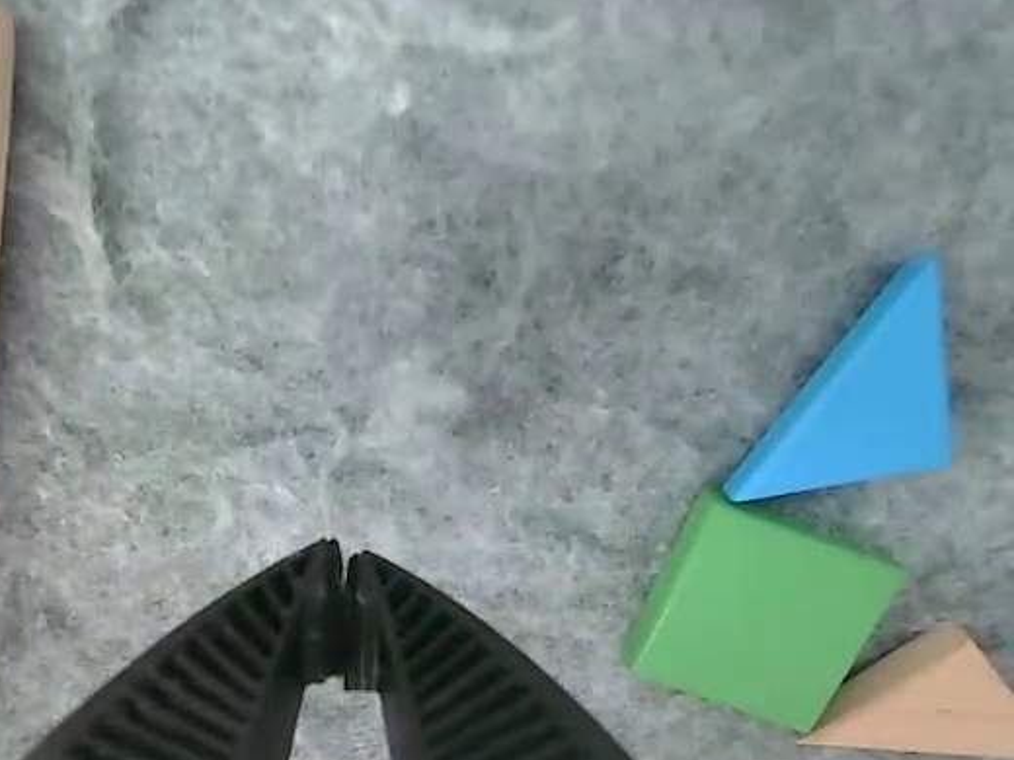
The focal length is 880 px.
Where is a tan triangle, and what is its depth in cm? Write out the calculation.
Location: (933, 696)
Edge pixels: (907, 750), (913, 641)
Apparent span = sqrt((913 - 907)^2 + (750 - 641)^2) = 109 px
Physical span ≈ 2.1 cm
Depth = focal length * physical span / apparent span = 880 * 2.1 / 109 = 17.0 cm
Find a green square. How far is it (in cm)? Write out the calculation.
Location: (761, 612)
Edge pixels: (659, 576), (857, 654)
Apparent span = sqrt((857 - 659)^2 + (654 - 576)^2) = 213 px
Physical span ≈ 3.7 cm
Depth = focal length * physical span / apparent span = 880 * 3.7 / 213 = 15.3 cm
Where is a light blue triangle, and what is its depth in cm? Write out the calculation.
Location: (868, 418)
Edge pixels: (819, 366), (943, 467)
Apparent span = sqrt((943 - 819)^2 + (467 - 366)^2) = 160 px
Physical span ≈ 2.6 cm
Depth = focal length * physical span / apparent span = 880 * 2.6 / 160 = 14.3 cm
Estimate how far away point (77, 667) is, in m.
0.172
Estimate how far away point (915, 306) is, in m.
0.137
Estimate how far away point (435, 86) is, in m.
0.134
